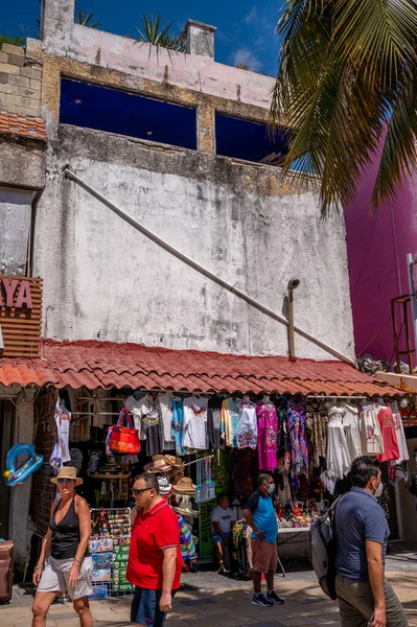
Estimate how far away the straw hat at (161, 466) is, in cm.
916.4
